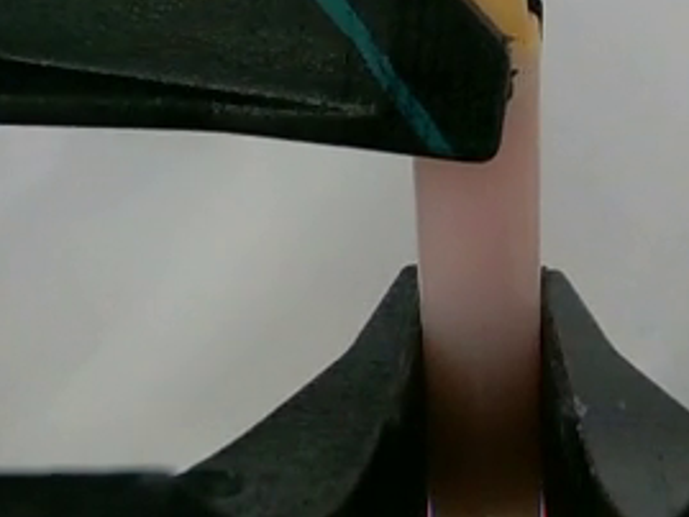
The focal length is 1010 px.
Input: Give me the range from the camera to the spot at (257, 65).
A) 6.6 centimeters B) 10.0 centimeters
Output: B)
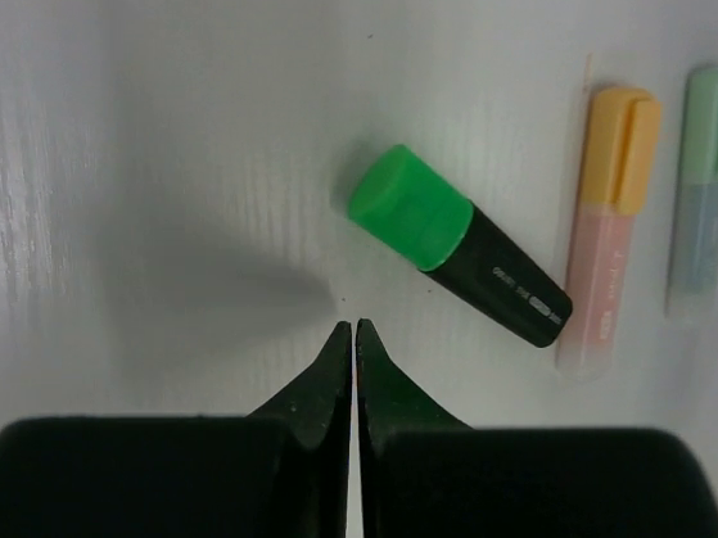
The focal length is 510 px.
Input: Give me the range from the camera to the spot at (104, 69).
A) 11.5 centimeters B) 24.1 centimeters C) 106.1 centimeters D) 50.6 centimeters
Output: A)
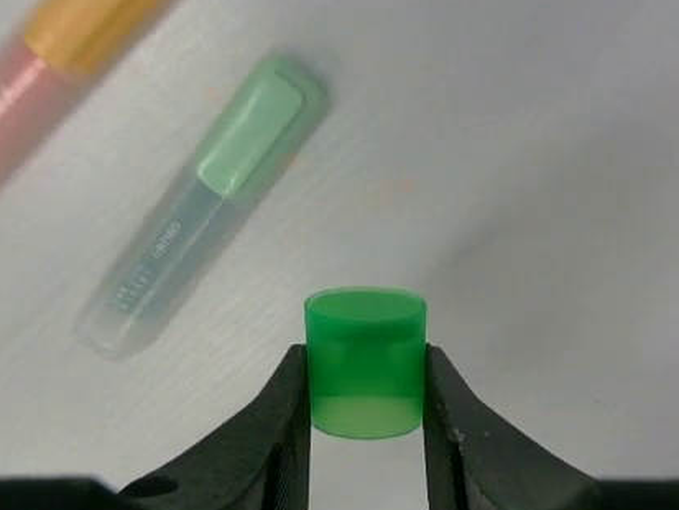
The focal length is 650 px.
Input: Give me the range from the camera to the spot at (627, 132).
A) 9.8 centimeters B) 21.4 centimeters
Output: B)
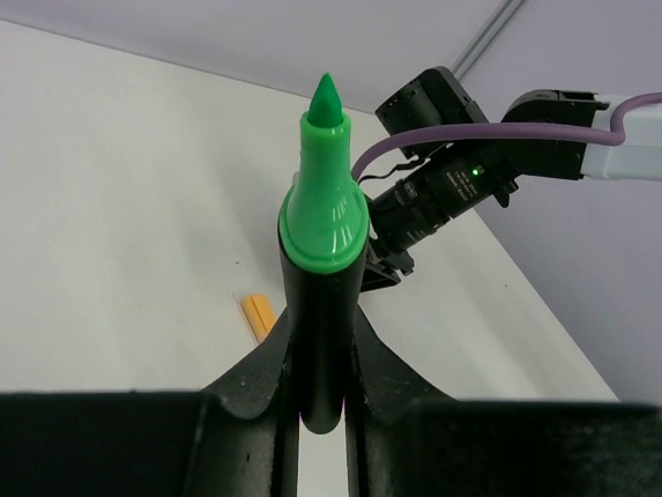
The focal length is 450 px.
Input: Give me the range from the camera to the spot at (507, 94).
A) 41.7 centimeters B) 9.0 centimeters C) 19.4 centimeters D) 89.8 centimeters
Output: D)
